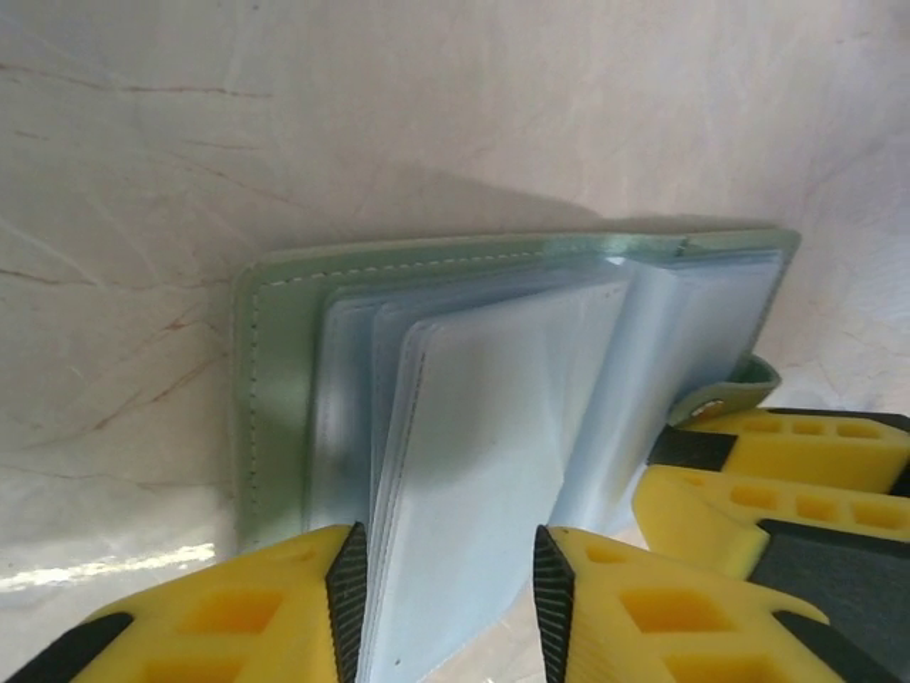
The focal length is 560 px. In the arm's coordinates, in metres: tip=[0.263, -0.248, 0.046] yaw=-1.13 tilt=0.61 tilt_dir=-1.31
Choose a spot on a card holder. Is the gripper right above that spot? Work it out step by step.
Card holder: at (277, 370)
Spot straight below the gripper: (418, 514)
Error right in the picture ~ -0.014 m
Error up in the picture ~ 0.027 m
Picture right, in the arm's axes = (cos(yaw), sin(yaw)) = (cos(-1.13), sin(-1.13)) = (0.427, -0.904)
Picture up, in the arm's axes = (-sin(yaw), cos(yaw)) = (0.904, 0.427)
Move = error right * picture right + error up * picture up = -0.014 * (0.427, -0.904) + 0.027 * (0.904, 0.427) = (0.018, 0.024) m
Goal = tip + move = (0.263, -0.248) + (0.018, 0.024) = (0.281, -0.224) m
Distance to move = sqrt(0.018**2 + 0.024**2) = 0.030 m
Lined up (within 0.02 m)? 0.030 >= 0.02, so no
